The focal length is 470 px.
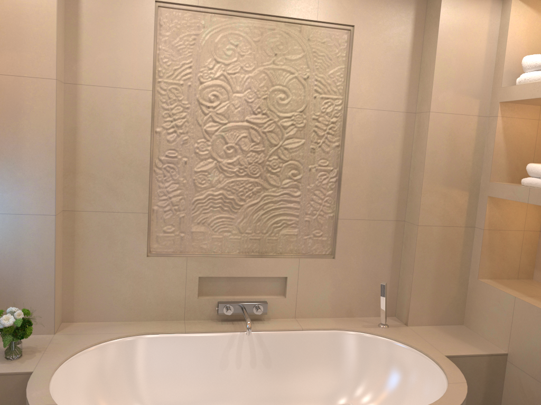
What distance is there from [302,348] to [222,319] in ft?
1.57

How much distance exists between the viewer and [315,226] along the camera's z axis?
2724 millimetres

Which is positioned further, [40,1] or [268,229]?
[268,229]

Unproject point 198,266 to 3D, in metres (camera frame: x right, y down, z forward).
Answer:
(-0.40, 0.35, 2.58)

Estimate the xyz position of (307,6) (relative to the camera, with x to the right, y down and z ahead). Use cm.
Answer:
(20, -106, 252)

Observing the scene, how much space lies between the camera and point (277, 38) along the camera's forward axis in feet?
8.31

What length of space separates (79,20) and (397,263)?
219 centimetres

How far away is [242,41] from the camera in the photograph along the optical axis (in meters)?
2.50

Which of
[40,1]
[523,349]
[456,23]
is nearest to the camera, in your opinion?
[40,1]

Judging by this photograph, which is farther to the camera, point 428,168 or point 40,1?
point 428,168

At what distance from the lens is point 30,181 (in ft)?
7.24

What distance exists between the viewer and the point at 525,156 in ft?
8.75

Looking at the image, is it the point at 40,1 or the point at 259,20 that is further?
the point at 259,20

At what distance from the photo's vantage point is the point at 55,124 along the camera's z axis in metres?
2.20

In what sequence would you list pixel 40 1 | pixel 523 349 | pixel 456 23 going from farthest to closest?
pixel 456 23
pixel 523 349
pixel 40 1

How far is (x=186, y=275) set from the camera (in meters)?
2.58

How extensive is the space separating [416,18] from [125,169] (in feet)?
5.96

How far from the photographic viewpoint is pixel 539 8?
2560 millimetres

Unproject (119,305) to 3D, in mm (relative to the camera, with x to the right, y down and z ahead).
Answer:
(-814, 556, 2521)

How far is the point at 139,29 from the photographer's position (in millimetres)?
2357

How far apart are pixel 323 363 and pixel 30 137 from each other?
6.19 ft

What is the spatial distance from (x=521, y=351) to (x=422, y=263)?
0.66 meters

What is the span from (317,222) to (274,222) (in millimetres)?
255
